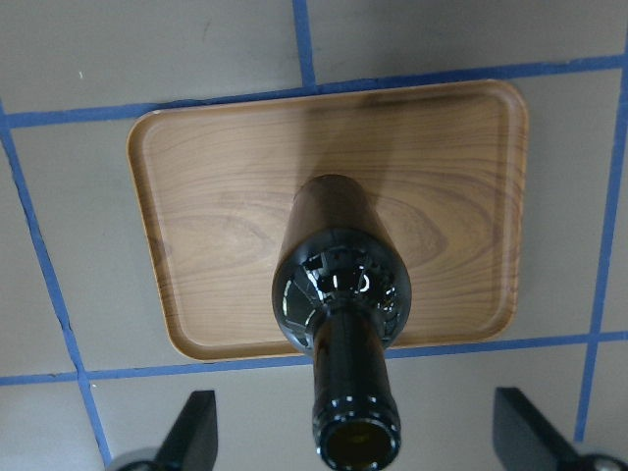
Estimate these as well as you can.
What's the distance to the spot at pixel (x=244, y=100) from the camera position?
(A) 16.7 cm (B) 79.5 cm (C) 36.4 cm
(C)
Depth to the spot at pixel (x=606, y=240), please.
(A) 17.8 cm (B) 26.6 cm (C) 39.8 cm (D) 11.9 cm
(C)
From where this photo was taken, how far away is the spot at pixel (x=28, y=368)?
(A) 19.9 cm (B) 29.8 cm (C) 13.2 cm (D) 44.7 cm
(D)
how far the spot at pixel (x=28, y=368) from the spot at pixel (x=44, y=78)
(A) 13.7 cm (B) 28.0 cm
(B)
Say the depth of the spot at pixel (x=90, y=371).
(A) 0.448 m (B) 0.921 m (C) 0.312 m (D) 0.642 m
(A)
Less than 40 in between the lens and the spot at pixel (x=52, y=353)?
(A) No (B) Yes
(B)
